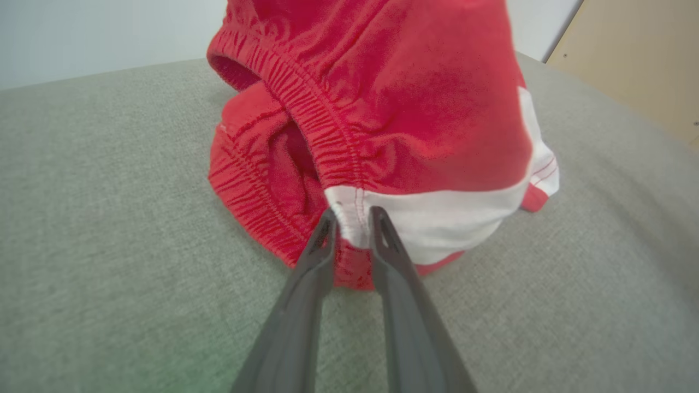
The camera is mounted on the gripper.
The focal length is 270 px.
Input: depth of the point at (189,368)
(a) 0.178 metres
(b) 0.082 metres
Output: (b) 0.082 metres
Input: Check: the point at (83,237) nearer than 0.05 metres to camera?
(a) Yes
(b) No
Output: (b) No
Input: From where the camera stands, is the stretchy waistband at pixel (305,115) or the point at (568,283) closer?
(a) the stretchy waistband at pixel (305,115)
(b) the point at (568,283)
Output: (a) the stretchy waistband at pixel (305,115)
